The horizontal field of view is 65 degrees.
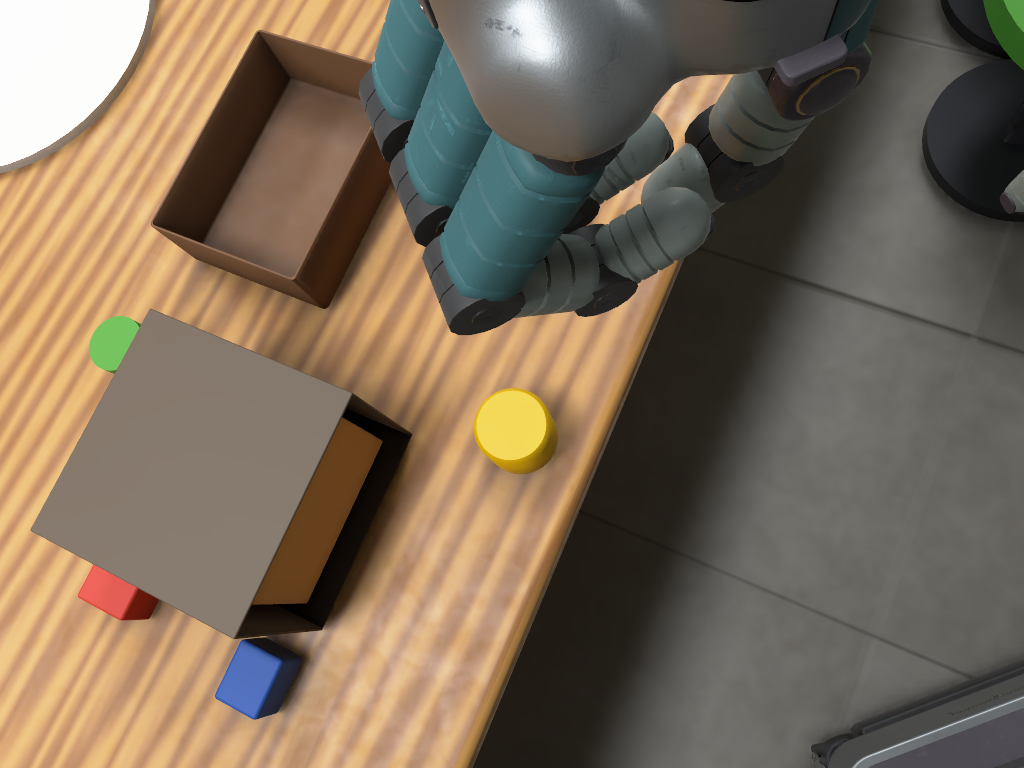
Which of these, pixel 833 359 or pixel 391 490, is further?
pixel 833 359

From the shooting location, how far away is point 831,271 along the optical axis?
160.1 centimetres

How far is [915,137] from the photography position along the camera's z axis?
164.3 cm

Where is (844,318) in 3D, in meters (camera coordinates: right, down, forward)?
(0.656, -0.129, 1.572)

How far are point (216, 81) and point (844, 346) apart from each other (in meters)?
1.203

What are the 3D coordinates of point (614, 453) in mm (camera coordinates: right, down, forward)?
(203, 138, 1580)

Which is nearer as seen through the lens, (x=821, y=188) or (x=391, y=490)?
(x=391, y=490)

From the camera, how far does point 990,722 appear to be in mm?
1116

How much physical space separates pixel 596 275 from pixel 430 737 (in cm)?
62.1

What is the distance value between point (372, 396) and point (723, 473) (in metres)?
0.885

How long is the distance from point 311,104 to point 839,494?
1141 mm

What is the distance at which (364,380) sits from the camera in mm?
874

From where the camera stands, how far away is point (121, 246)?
97.3cm

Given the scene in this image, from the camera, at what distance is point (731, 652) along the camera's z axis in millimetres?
1451

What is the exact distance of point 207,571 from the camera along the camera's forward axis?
658mm

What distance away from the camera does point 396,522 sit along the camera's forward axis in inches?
32.55

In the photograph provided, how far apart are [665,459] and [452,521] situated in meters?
0.827

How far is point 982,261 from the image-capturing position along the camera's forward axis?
155.5cm

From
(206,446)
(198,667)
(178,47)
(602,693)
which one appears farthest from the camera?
(602,693)

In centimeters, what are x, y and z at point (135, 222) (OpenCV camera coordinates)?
(-46.3, -19.8, 97.9)

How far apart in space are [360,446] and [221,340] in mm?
165

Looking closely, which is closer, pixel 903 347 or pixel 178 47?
pixel 178 47

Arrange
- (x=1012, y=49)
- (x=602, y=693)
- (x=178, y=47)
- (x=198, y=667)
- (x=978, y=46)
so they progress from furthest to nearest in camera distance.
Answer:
(x=978, y=46) → (x=602, y=693) → (x=1012, y=49) → (x=178, y=47) → (x=198, y=667)
